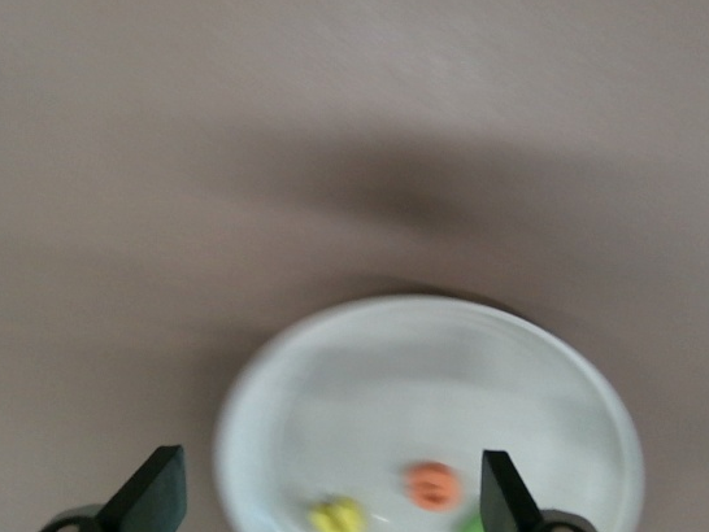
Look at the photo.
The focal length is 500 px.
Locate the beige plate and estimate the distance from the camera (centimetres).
(340, 380), 25.1 centimetres
